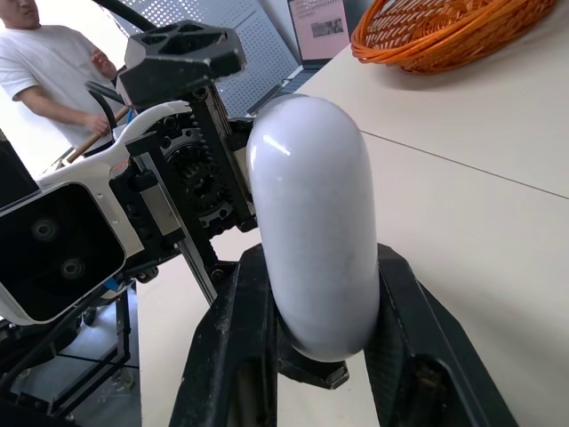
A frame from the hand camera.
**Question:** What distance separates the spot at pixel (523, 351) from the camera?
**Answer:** The depth is 0.194 metres.

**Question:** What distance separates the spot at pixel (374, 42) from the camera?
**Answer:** The depth is 0.529 metres.

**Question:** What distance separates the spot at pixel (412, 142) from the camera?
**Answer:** The depth is 0.379 metres.

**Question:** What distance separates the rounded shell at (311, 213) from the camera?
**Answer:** The depth is 0.060 metres.

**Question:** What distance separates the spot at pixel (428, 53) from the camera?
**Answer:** The depth is 0.387 metres.

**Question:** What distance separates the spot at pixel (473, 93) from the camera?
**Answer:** The depth is 0.377 metres.

